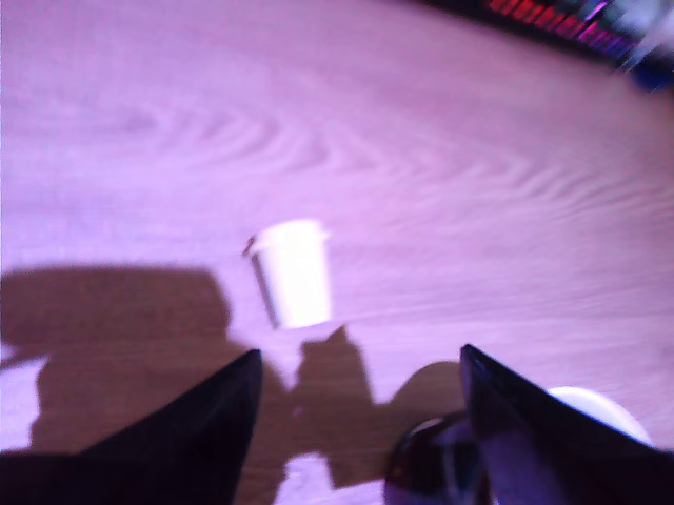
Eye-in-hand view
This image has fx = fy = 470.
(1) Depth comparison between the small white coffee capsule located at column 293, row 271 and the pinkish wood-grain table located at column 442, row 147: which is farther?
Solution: The pinkish wood-grain table.
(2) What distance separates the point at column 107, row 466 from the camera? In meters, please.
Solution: Approx. 0.063 meters.
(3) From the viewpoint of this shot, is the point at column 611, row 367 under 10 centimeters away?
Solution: No.
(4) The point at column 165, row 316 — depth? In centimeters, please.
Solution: Approx. 19.4 centimeters.
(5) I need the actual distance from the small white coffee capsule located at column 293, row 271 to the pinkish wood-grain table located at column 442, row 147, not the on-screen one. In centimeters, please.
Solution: Approx. 14.6 centimeters.
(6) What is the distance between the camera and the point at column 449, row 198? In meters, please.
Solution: Approx. 0.279 meters.
